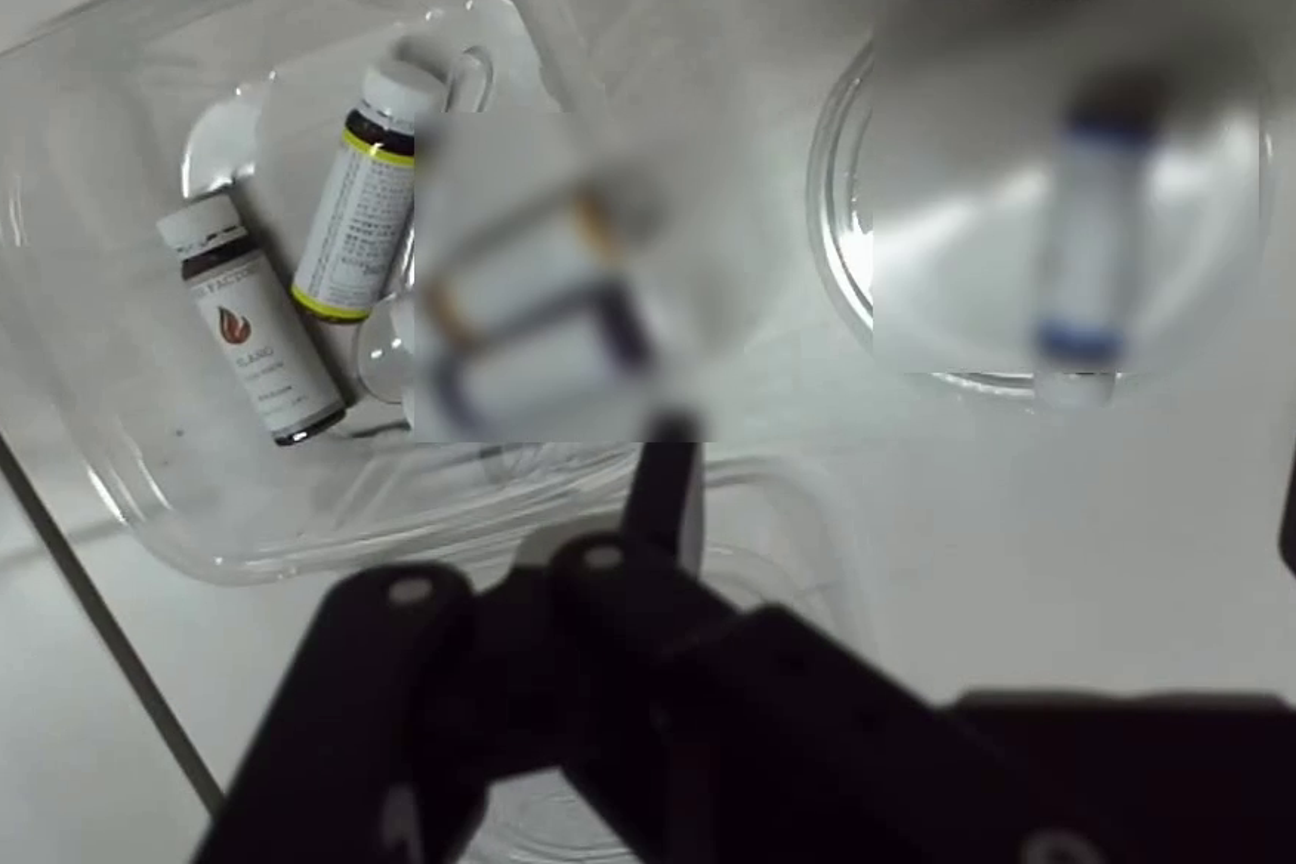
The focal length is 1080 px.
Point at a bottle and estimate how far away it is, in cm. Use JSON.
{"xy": [235, 292], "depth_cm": 32.8}
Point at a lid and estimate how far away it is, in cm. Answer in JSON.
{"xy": [196, 230], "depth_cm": 32.5}
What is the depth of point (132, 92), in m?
0.335
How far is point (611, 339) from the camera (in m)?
0.323
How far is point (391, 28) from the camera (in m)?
0.315
